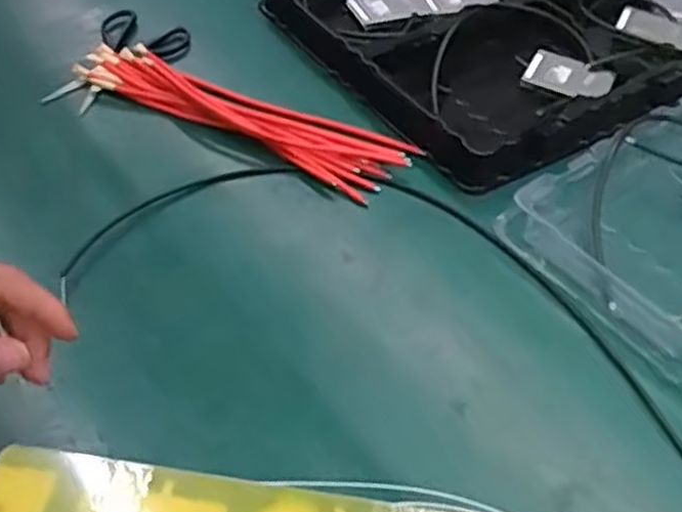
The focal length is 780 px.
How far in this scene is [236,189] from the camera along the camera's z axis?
0.630m

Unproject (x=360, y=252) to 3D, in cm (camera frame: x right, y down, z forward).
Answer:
(1.5, -0.3, 59.6)

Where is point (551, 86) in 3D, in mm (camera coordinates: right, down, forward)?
(200, -161, 738)

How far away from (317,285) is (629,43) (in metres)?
0.454

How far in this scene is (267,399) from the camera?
509 mm

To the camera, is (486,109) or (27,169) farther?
(486,109)

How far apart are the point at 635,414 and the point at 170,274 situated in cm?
32.8

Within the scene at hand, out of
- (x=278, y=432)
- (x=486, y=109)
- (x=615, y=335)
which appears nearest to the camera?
(x=278, y=432)

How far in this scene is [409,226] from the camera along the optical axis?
2.024ft

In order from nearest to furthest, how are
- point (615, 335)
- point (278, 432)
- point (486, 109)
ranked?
point (278, 432) < point (615, 335) < point (486, 109)

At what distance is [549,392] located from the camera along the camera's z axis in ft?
1.716

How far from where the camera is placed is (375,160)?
0.650 m

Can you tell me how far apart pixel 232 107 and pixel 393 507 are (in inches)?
17.67

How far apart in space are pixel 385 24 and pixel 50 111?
345mm

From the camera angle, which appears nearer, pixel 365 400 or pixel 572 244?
pixel 365 400

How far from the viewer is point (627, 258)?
605 mm

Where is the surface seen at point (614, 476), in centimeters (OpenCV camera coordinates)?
(16.6, 13.3, 48.8)

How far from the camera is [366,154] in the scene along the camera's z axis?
25.58 inches

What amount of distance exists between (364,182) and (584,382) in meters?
0.231

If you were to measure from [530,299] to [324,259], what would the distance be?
154 mm

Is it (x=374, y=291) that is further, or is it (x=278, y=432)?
(x=374, y=291)

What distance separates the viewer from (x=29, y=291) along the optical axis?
1.205 ft

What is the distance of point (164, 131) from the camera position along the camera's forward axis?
2.206 feet
